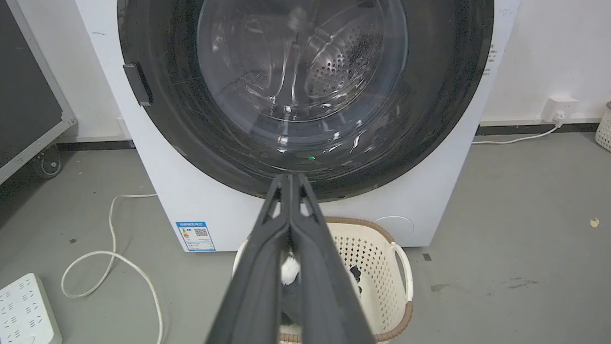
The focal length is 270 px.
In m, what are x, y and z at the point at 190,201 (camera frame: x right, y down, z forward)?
(-0.241, 0.062, 0.559)

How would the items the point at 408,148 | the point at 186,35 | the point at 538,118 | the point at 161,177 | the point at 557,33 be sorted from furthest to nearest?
the point at 538,118 → the point at 557,33 → the point at 161,177 → the point at 408,148 → the point at 186,35

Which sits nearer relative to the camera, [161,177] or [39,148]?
[161,177]

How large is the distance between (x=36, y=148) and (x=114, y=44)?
2.780ft

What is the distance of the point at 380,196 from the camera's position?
0.557 metres

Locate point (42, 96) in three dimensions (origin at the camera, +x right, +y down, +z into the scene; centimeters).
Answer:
(-94.6, -27.0, 90.3)

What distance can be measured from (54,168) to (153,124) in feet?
3.030

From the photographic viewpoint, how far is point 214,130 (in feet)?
1.438

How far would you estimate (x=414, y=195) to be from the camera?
559 mm

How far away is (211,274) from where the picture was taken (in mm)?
650

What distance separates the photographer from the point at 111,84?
40.6 cm

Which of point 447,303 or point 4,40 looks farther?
point 4,40

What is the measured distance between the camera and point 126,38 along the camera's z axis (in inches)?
13.41

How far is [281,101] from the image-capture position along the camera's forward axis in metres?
0.472

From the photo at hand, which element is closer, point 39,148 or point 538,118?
point 39,148

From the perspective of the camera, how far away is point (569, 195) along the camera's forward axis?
82.0 cm

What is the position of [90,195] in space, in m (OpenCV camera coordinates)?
(-0.752, 0.083, 0.910)

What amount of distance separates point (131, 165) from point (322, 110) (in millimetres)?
909

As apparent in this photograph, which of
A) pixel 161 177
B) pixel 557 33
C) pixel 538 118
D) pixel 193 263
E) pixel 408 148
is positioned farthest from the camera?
pixel 538 118

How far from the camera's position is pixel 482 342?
526 mm

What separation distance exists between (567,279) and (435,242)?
295 millimetres

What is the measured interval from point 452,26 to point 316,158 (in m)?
0.267

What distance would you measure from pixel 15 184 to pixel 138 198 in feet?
1.933
